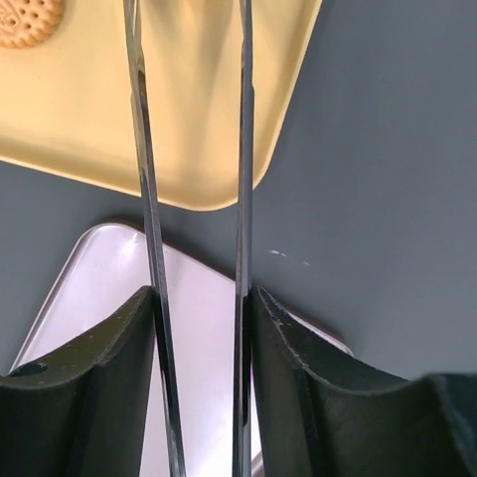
To slide the orange tray near column 46, row 106 away from the centre of the photo, which side of it should you push on, left or right?
[a] right [b] left
a
Nudging the orange cookie near column 10, row 24 so it sits further from the image's vertical centre line means moving it which way, right or left?
[a] left [b] right
a
As a diptych made by cutting this image in two, which panel omits the part of the orange tray near column 46, row 106, left or right?
[a] left [b] right
b
